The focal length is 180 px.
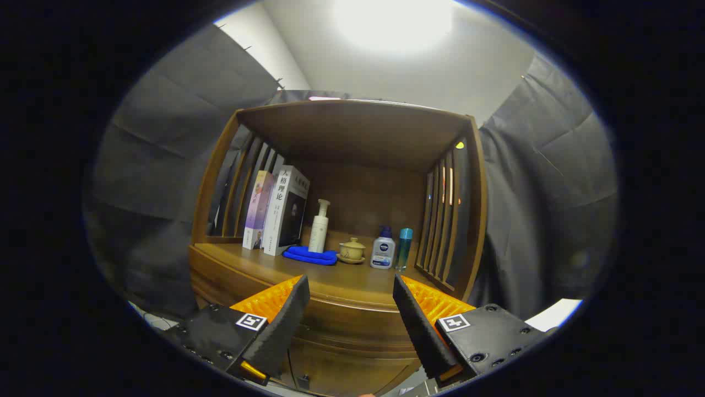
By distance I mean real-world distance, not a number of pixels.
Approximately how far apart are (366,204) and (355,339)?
46.9 cm

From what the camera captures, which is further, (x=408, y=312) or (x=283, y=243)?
(x=283, y=243)

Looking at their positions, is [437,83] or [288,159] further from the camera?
[437,83]

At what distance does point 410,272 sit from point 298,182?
42.7cm

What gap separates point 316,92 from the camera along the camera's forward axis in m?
1.221

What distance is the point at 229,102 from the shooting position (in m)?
0.711

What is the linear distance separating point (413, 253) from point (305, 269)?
34.9 cm

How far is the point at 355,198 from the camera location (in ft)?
1.999

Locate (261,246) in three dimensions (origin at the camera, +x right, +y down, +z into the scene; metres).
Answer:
(-0.271, 0.130, 0.445)

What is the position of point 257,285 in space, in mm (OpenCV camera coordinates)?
(-161, 147, 231)

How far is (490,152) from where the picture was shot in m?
1.051

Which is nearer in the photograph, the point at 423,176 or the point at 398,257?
the point at 398,257

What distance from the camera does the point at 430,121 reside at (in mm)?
309

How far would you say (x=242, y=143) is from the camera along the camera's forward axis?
0.873 meters

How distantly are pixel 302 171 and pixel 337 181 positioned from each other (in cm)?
14.5

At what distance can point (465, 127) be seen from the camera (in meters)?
0.289

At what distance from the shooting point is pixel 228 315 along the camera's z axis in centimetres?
5.6
